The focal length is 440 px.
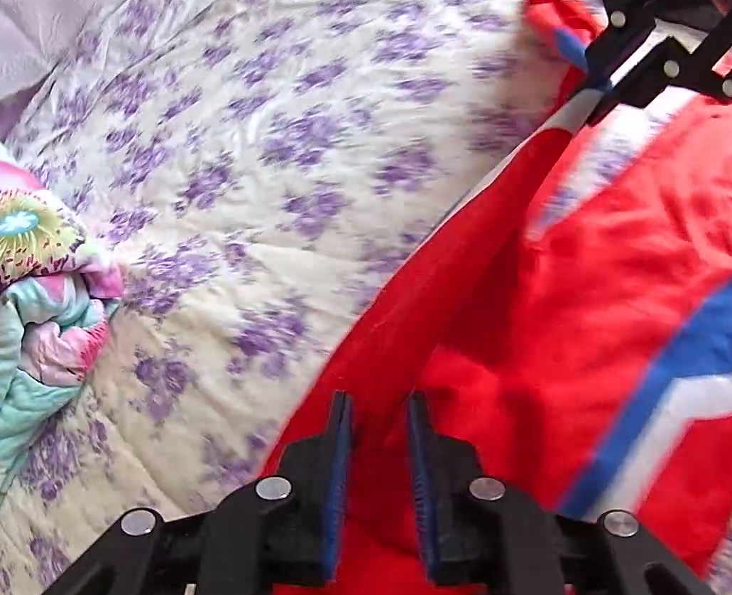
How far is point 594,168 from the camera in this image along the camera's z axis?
0.953 ft

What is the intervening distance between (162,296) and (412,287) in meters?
0.199

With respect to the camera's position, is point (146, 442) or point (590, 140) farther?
point (590, 140)

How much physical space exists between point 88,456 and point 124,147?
318 mm

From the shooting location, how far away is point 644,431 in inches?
7.57

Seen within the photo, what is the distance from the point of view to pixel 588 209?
0.271 meters

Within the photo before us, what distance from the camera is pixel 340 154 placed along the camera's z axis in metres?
0.334

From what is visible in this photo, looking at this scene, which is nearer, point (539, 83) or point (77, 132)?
point (539, 83)

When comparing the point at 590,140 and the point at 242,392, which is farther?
the point at 590,140

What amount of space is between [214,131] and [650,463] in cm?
42.7

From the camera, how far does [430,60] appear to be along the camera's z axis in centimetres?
38.0

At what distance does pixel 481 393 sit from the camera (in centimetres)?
22.1

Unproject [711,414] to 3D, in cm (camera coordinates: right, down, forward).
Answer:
(20.4, 6.9, 19.2)

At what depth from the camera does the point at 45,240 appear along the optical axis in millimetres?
216

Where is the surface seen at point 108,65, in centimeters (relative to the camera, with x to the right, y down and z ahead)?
(-34.9, -31.2, 45.3)

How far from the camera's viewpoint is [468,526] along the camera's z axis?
2.82 inches

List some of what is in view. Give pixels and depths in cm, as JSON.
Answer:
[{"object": "floral bedspread", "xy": [275, 131], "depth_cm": 35.9}]

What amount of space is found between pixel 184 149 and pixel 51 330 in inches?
8.40
